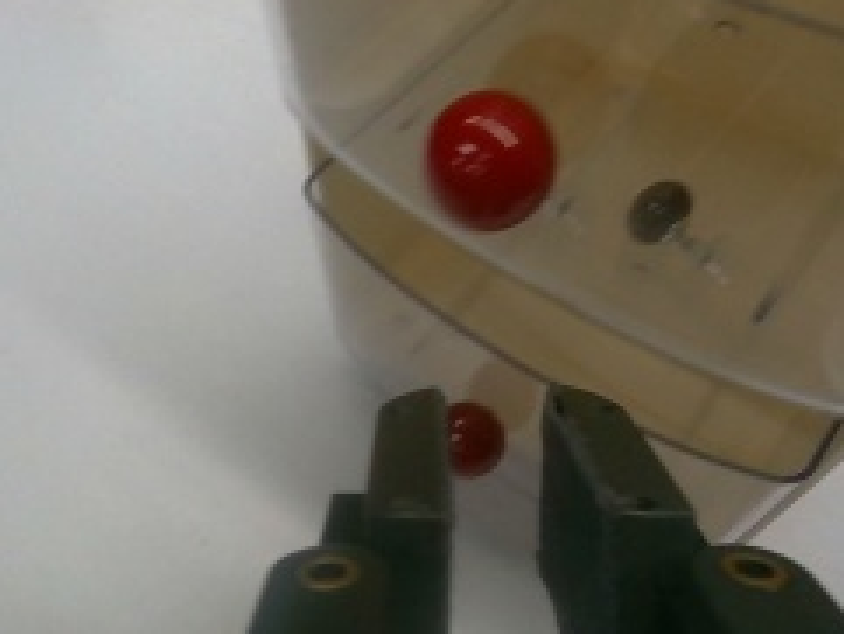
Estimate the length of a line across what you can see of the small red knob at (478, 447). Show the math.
Physical size ≈ 1.6 cm
Edges: (478, 404), (478, 474)
Size in pixels = 474 - 404 = 70 px
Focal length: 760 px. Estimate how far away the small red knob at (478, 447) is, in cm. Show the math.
Depth = focal length · physical size / size in pixels = 760 · 1.6 / 70 = 17.4 cm
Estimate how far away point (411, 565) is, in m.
0.077
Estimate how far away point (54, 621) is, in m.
0.209
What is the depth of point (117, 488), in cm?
22.7
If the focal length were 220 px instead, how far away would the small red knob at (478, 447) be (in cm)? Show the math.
Depth = focal length · physical size / size in pixels = 220 · 1.6 / 70 = 5.0 cm
